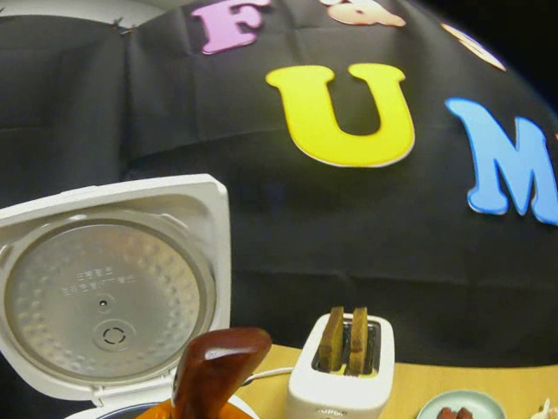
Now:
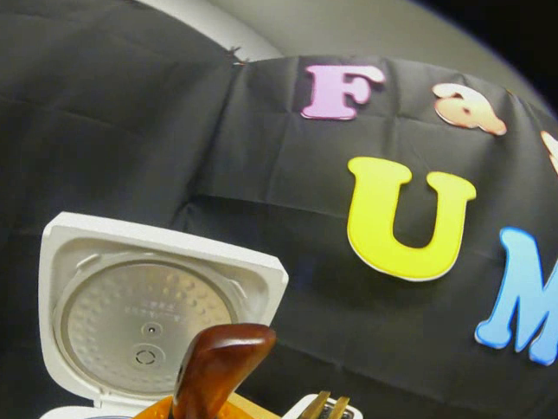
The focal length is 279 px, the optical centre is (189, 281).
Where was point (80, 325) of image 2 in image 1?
[31, 327]
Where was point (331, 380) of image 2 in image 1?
[340, 293]
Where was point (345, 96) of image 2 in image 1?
[238, 25]
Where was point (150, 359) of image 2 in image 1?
[120, 336]
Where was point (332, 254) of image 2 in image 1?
[287, 169]
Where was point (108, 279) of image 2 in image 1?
[29, 266]
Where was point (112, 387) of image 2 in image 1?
[100, 380]
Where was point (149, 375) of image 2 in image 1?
[129, 354]
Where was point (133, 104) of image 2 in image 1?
[31, 101]
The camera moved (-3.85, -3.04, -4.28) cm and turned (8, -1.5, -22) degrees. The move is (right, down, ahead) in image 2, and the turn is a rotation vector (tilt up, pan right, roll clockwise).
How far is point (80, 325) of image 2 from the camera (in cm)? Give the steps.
Match in image 1: (31, 327)
Lens distortion: too large to triangulate
Depth by eye ≈ 25.8 cm
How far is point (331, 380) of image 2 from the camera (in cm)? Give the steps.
Match in image 1: (340, 293)
Lens distortion: too large to triangulate
Depth by eye ≈ 59.6 cm
